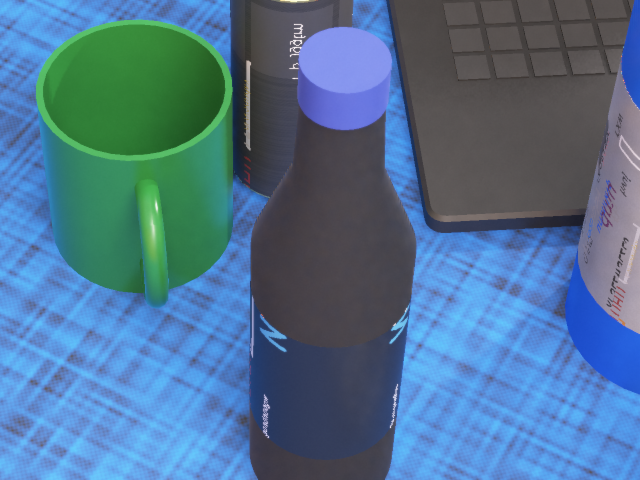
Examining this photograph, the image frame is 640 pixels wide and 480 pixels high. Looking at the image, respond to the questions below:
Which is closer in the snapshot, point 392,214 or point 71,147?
point 392,214

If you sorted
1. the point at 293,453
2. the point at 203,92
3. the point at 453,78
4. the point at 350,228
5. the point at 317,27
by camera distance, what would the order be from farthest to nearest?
1. the point at 453,78
2. the point at 203,92
3. the point at 317,27
4. the point at 293,453
5. the point at 350,228

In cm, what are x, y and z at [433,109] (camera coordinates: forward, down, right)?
(87.0, -6.3, 5.5)

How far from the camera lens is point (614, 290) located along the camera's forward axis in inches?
29.40

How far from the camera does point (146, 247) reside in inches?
29.03

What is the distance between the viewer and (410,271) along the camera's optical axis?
0.646 m

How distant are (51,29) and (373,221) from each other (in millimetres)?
345

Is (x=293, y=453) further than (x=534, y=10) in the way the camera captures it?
No

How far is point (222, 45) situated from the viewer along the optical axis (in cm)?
90.9

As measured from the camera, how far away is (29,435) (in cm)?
75.9

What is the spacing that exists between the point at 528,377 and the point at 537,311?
0.037m

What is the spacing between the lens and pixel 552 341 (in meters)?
0.799

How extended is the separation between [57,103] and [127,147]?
2.52 inches

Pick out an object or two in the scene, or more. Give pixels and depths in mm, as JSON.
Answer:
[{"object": "mug", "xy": [138, 113], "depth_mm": 834}]

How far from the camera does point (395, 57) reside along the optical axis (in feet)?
2.979

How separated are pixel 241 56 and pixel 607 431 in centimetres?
22.5

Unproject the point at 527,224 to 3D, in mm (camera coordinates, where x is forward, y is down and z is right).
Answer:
(835, -7, 96)

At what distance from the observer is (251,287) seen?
664 mm
